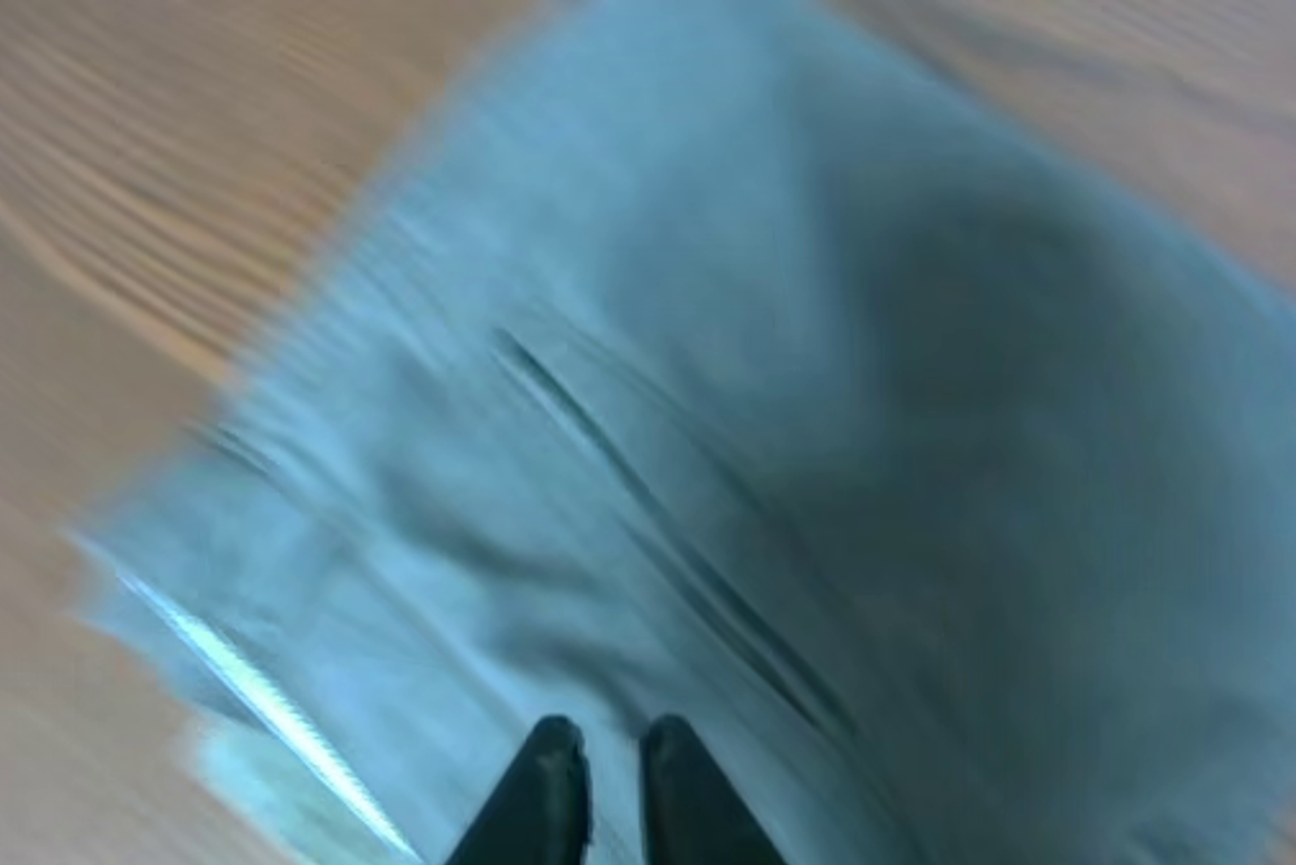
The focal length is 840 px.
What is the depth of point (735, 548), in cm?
21.1
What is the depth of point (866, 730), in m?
0.20
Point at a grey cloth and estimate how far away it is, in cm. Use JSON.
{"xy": [766, 424], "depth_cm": 21.8}
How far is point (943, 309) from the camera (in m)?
0.22
